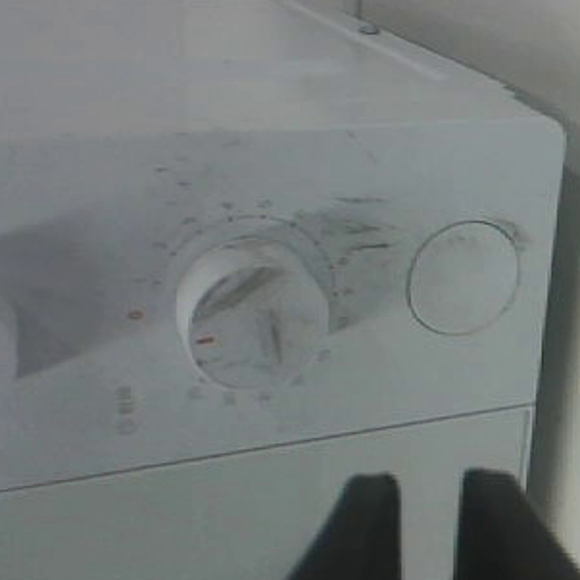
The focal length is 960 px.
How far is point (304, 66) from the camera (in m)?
0.311
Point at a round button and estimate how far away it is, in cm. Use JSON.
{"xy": [465, 275], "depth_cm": 27.7}
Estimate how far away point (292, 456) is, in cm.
28.0
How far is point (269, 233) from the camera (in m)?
0.250
